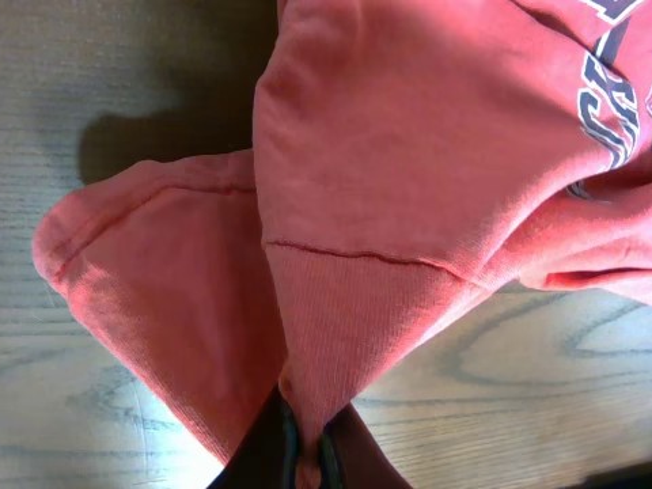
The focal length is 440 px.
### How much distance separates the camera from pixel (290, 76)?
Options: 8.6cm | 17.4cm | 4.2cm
17.4cm

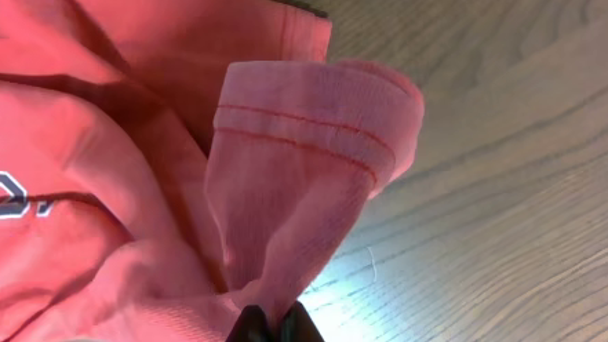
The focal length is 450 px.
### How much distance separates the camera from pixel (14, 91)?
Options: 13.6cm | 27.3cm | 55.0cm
27.3cm

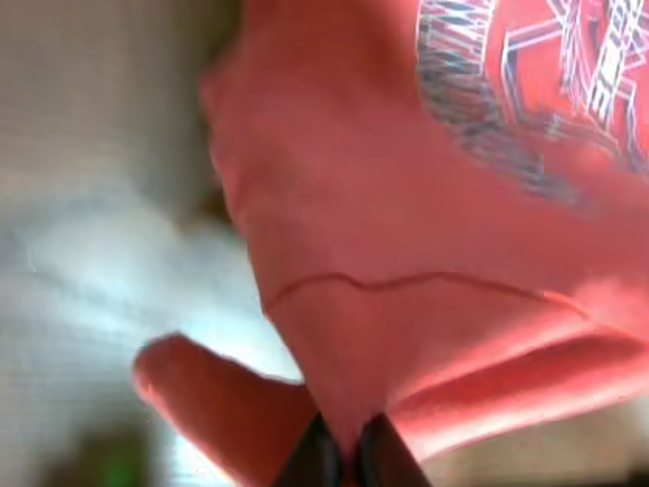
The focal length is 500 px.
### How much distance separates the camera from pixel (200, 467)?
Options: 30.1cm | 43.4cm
30.1cm

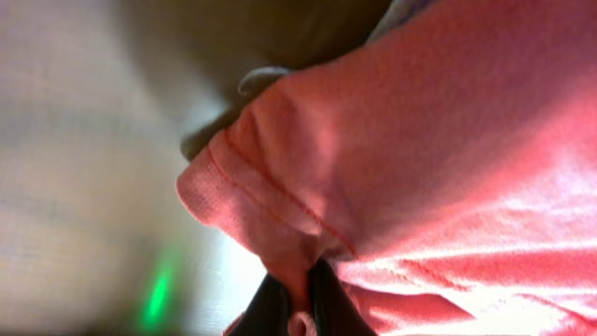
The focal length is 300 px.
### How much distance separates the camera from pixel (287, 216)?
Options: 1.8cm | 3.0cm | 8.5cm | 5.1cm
8.5cm

